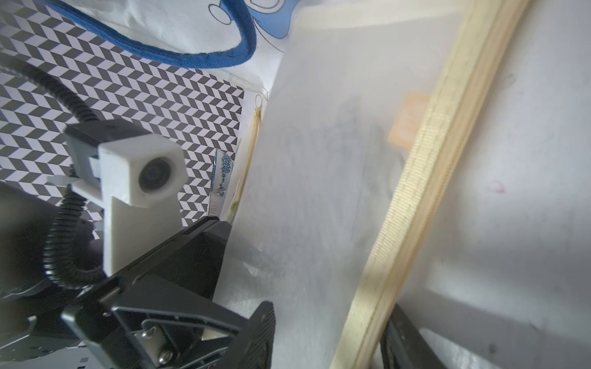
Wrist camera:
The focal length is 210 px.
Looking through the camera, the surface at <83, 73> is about 515 mm away.
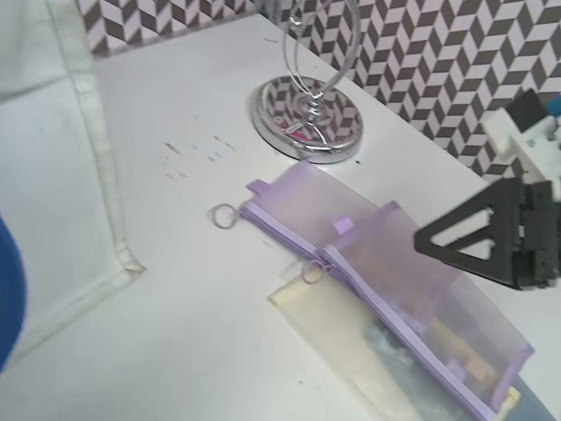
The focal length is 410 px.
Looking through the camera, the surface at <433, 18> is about 577 mm away.
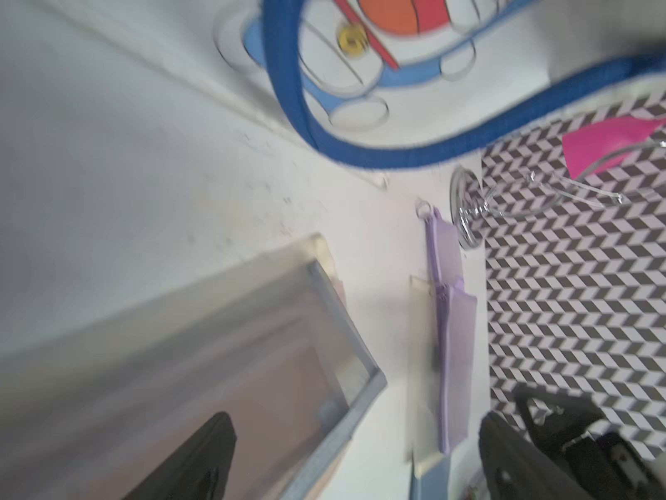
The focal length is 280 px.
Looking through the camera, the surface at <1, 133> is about 123 mm away.
